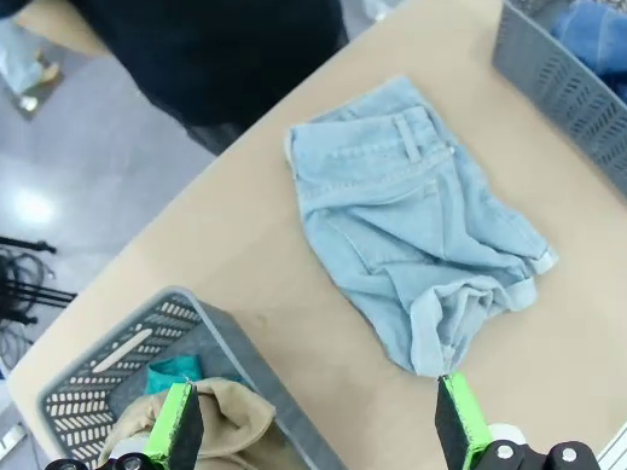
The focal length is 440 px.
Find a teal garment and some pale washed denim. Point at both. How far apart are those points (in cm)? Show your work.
Teal garment: at (179, 369), depth ≈ 47.1 cm
Pale washed denim: at (407, 228), depth ≈ 43.4 cm
Offset across the image ≈ 29.1 cm
Depth offset = 47.1 - 43.4 = 3.7 cm
Distance = sqrt(offset across the image^2 + depth offset^2) = sqrt(29.1^2 + 3.7^2) = 29.3 cm
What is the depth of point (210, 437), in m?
0.319
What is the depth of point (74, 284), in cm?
152.6
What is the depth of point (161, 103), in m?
0.611
